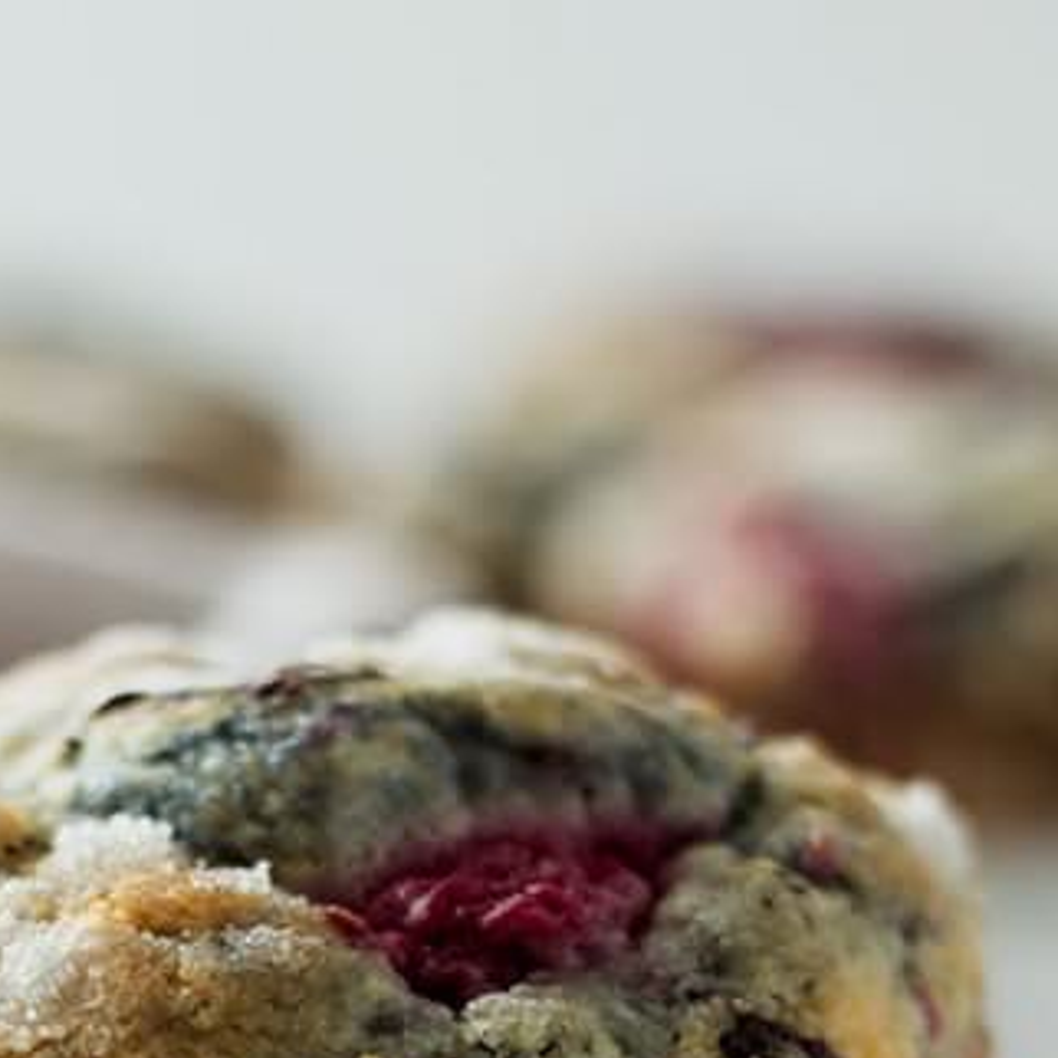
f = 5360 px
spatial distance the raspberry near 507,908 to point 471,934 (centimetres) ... 0.3
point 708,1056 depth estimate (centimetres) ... 31.5
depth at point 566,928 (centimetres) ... 31.9
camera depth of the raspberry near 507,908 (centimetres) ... 31.8
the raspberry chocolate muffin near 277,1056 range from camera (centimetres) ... 30.8
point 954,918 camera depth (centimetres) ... 33.7
